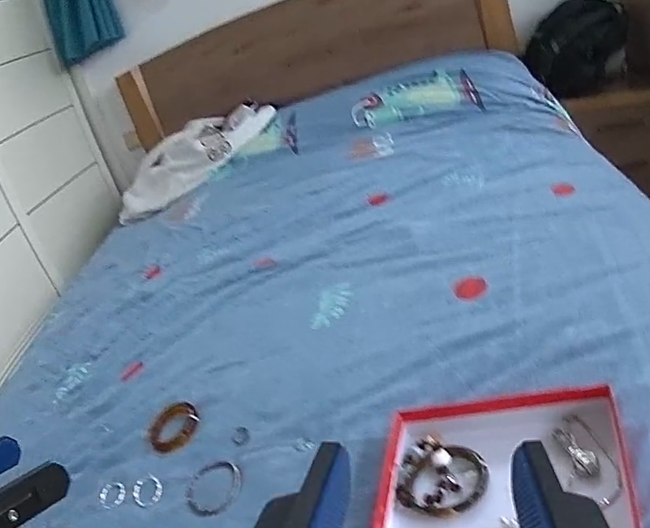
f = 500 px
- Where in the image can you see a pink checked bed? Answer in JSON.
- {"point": null}
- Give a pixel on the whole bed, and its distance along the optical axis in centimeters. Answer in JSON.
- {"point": [405, 298], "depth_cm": 67.0}
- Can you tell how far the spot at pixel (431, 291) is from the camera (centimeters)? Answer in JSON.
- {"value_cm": 66.5}
